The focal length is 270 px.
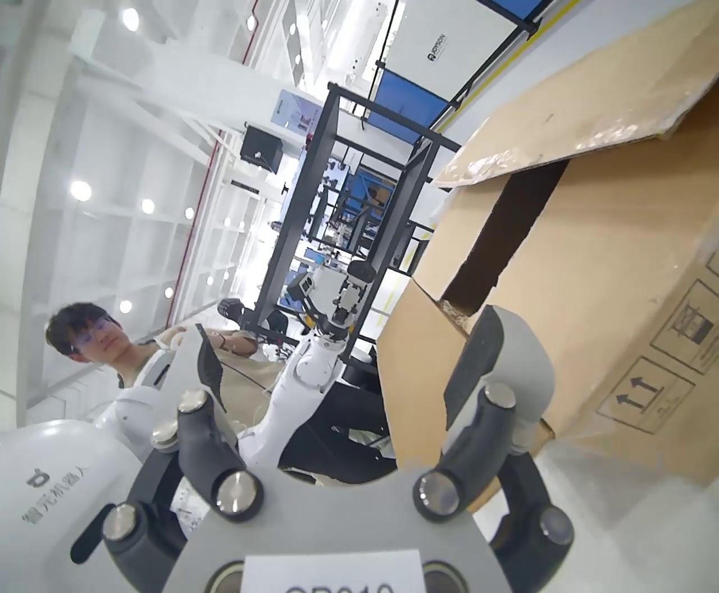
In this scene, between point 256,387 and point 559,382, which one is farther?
point 256,387

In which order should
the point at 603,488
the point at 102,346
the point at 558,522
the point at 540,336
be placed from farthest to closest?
the point at 102,346
the point at 603,488
the point at 540,336
the point at 558,522

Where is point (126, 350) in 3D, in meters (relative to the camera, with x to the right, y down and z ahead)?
(-0.743, 0.179, 0.872)

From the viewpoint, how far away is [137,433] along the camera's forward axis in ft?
1.518

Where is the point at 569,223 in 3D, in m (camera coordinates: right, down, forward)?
(0.143, -0.048, 0.170)

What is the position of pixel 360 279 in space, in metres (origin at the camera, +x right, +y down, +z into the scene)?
(0.016, -0.031, 0.546)

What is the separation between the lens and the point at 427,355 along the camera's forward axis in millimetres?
283

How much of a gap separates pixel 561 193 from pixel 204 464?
251 millimetres

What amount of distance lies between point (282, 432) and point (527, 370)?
2.011 feet

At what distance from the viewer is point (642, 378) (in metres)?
0.119

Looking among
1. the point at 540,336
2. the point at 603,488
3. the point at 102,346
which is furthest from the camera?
the point at 102,346

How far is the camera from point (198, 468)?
6.2 centimetres

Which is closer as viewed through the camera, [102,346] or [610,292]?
[610,292]

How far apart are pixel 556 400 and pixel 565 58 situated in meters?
2.387

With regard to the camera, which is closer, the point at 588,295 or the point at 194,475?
the point at 194,475

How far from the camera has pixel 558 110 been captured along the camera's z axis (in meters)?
0.190

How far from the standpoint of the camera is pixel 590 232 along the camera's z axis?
0.499 feet

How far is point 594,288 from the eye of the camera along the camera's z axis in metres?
0.138

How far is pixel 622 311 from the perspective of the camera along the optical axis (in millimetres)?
119

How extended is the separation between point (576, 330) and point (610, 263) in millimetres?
39

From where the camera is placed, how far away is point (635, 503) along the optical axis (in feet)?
0.625

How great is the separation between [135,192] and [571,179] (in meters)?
5.164

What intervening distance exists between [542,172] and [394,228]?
0.595 m
